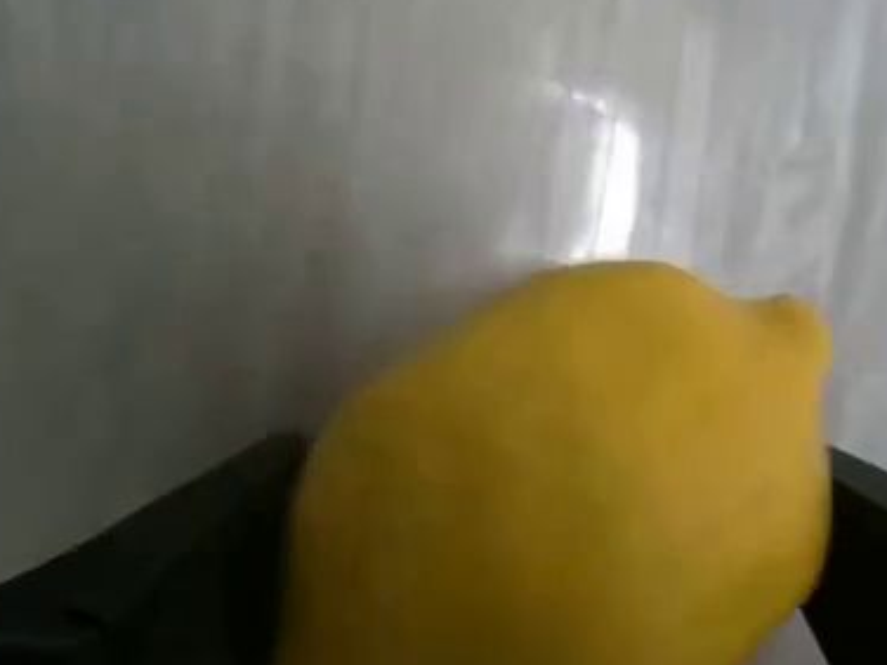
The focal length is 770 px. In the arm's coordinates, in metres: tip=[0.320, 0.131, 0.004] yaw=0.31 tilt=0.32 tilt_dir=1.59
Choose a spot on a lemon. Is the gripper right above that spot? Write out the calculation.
Lemon: at (562, 510)
Where the gripper would land: (533, 467)
Gap right in the image ~ -0.004 m
Gap up in the image ~ 0.006 m (as if seen from straight overhead; perspective puts the point's pixel below the landing spot)
Image right, in the arm's axes = (cos(yaw), sin(yaw)) = (cos(0.31), sin(0.31)) = (0.952, 0.305)
Image up, in the arm's axes = (-sin(yaw), cos(yaw)) = (-0.305, 0.952)
Move = gap right * image right + gap up * image up = -0.004 * (0.952, 0.305) + 0.006 * (-0.305, 0.952) = (-0.006, 0.004) m
New position = tip + move = (0.320, 0.131) + (-0.006, 0.004) = (0.314, 0.135) m
Distance to move = sqrt((-0.006)**2 + 0.004**2) = 0.007 m
Lined up (within 0.02 m)? 0.007 < 0.02, so yes
